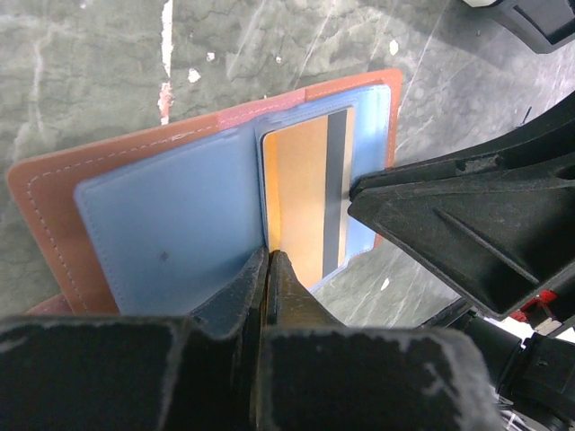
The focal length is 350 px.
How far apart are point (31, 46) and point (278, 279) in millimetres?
87

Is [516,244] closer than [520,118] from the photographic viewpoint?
Yes

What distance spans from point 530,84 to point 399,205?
0.928ft

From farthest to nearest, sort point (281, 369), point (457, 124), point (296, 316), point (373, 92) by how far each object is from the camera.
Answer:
point (457, 124) → point (373, 92) → point (296, 316) → point (281, 369)

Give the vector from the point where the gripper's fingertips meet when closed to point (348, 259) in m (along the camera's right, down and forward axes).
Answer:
(0.034, 0.005, 0.050)

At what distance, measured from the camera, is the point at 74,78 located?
9.1cm

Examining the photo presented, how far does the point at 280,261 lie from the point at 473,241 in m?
0.084

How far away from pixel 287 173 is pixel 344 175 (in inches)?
1.48

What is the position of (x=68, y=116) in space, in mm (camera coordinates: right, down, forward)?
(-58, -27, 93)

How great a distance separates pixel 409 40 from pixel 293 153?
99 mm

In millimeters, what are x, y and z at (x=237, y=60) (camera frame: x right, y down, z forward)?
(-17, -54, 120)

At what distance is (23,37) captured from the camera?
8.2cm

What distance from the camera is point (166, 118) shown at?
111 mm

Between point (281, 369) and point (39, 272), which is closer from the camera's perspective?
point (281, 369)

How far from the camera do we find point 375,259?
0.777ft

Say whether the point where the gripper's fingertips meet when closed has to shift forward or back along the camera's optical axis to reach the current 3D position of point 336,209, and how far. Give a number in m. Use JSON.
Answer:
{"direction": "forward", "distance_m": 0.022}

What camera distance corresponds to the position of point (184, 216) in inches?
4.62

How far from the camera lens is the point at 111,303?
0.112m

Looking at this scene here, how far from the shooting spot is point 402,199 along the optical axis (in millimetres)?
148

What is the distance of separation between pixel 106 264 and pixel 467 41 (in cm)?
24.2

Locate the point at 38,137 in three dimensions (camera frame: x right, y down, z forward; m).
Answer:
(-0.064, -0.021, 0.090)

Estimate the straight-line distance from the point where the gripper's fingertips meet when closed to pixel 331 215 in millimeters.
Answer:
36

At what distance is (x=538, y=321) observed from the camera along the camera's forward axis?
14.6 cm

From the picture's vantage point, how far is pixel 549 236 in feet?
0.455

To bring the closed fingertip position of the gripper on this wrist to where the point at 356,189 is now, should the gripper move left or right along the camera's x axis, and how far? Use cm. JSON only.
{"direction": "right", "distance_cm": 3.3}

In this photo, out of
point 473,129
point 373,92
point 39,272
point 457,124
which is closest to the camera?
point 39,272

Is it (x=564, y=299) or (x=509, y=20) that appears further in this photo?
(x=509, y=20)
